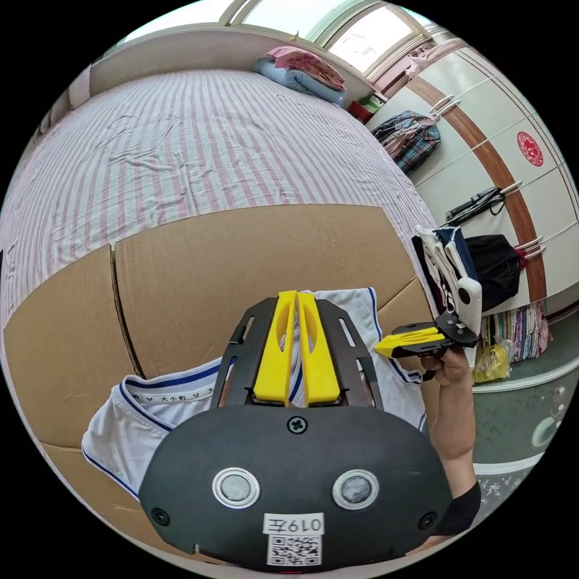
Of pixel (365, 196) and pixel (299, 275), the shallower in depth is pixel (299, 275).
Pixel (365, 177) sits 0.62 metres from the camera.
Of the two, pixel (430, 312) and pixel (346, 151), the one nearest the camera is pixel (430, 312).
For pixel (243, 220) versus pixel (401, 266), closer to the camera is pixel (243, 220).
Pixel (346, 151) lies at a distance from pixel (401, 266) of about 0.62 metres.
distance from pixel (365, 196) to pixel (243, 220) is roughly 0.52 metres
